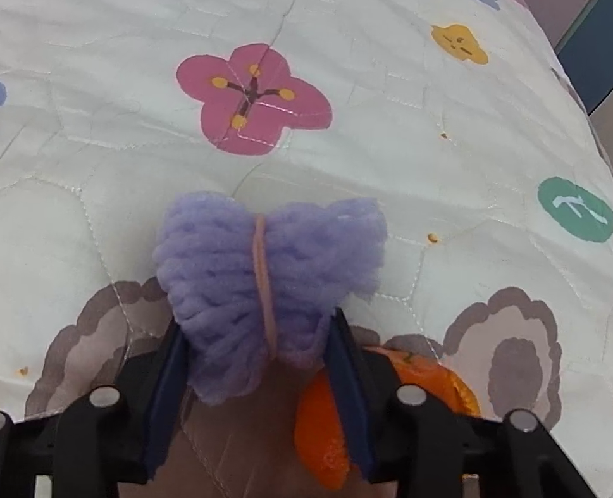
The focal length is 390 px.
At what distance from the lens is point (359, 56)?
231mm

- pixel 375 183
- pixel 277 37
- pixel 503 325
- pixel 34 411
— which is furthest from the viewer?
pixel 277 37

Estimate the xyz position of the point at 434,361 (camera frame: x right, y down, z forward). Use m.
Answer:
(0.051, 0.045, 0.145)

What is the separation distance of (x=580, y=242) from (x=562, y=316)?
0.222 ft

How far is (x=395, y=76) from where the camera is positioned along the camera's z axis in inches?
9.05

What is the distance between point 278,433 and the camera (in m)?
0.124

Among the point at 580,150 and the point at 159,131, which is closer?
the point at 159,131

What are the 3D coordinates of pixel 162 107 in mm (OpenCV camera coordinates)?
(-69, -69, 171)

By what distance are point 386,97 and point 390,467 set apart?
0.203 metres

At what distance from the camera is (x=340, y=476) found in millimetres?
104

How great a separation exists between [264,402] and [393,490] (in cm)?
6.1

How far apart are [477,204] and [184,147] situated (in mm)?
151

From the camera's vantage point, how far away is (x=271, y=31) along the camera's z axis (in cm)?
22.1

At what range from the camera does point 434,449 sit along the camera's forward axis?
0.212ft

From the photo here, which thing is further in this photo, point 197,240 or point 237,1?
point 237,1

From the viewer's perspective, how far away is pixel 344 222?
12.8 cm

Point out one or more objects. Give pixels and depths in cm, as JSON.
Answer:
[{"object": "bear-print bed cover", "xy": [66, 209], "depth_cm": 13.2}]

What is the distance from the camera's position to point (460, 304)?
15.7cm
